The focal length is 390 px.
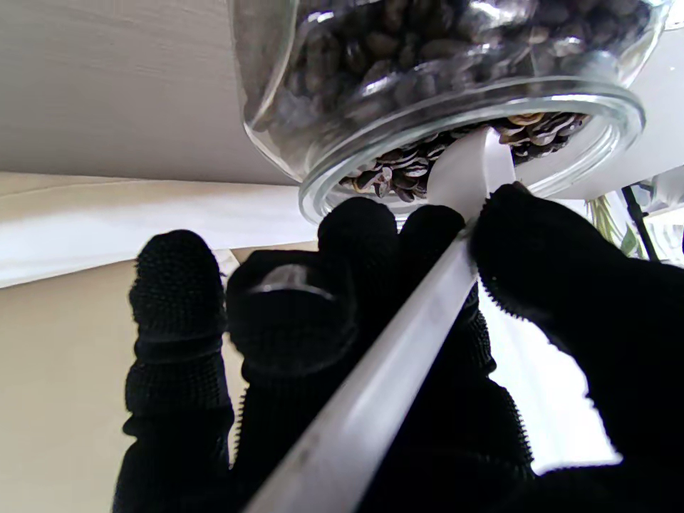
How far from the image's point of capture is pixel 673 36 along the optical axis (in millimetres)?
291

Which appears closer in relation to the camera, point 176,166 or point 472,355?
point 472,355

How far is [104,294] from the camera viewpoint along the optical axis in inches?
12.43

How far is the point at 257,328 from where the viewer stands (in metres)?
0.068

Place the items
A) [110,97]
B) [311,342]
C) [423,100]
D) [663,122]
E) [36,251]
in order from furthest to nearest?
[663,122] → [36,251] → [110,97] → [423,100] → [311,342]

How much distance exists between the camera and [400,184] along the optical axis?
5.28 inches

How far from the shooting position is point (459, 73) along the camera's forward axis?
88mm

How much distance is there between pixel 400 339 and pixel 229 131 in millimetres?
288

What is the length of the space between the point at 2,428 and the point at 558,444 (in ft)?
1.763

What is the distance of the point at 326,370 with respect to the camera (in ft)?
0.234

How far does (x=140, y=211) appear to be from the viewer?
0.340 meters

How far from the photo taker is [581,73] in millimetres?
89

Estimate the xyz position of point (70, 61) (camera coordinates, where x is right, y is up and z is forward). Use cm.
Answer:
(-15.2, 10.9, 21.8)

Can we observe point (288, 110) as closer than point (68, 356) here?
Yes

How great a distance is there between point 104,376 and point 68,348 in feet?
0.110

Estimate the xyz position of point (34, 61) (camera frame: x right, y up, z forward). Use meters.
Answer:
(-0.168, 0.106, 0.213)

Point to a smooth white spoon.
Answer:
[384, 371]

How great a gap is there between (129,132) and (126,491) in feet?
0.883
